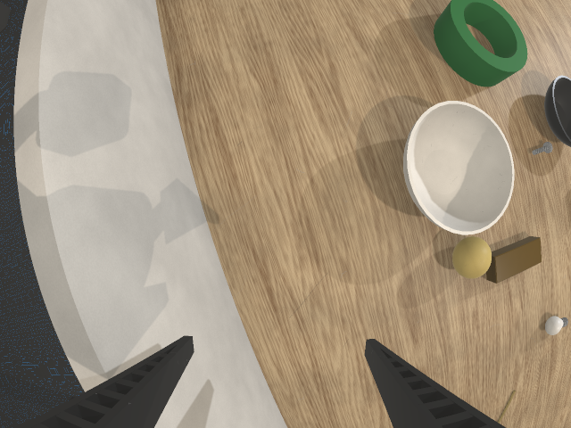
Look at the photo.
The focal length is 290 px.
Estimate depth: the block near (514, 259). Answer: 24.1 cm.
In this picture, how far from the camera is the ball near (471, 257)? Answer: 22.6 cm.
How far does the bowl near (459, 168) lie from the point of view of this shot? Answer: 25.8 cm.
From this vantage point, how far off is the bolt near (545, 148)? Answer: 24.6 cm.
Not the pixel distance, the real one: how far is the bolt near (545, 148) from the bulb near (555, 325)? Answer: 23.1 cm.
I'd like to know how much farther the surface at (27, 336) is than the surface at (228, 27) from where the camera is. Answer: 70.5 cm.
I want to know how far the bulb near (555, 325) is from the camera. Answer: 23.7 cm.
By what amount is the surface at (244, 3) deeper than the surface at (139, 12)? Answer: 5.4 cm.
